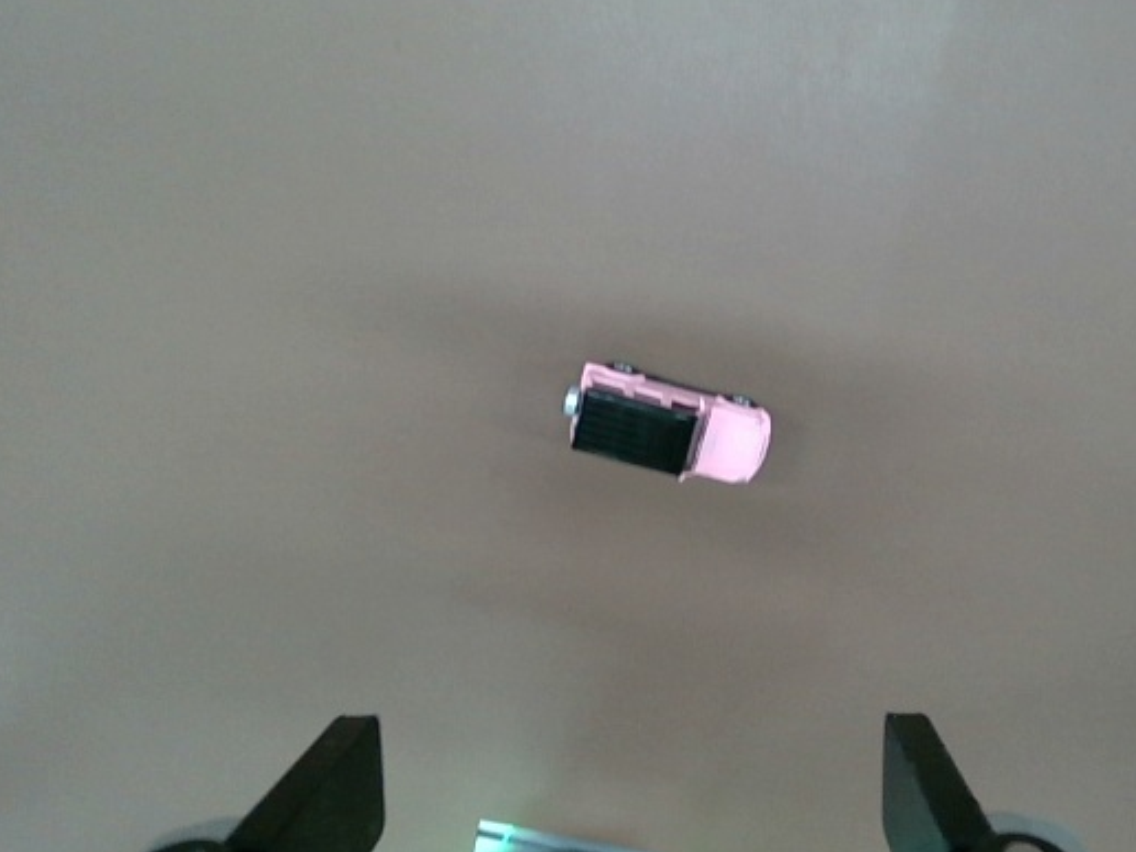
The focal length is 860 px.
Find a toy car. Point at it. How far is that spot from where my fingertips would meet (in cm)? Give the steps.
Where the fingertips would meet: at (635, 732), depth ≈ 16.4 cm
Toy car: at (630, 417), depth ≈ 51.8 cm
Ahead = object depth - fingertip depth = 51.8 - 16.4 = 35.4 cm
Right of the fingertips ≈ -2.5 cm
Down from the fingertips ≈ -5.8 cm
Straight-line distance = √(ahead² + right² + down²) = √(35.4² + (-2.5)² + (-5.8)²) = 36.0 cm
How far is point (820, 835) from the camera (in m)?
0.672
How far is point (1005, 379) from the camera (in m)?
0.557
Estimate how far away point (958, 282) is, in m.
0.540
